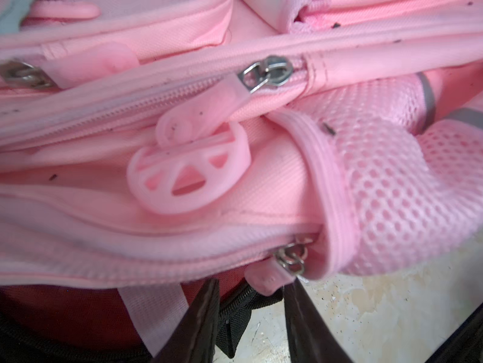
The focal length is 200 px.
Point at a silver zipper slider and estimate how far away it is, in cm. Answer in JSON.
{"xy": [270, 72], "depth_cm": 7.2}
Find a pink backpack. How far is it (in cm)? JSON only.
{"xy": [247, 91], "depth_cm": 7.0}
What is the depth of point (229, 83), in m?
0.071
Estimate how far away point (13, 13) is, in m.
0.088
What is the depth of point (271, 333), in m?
0.202
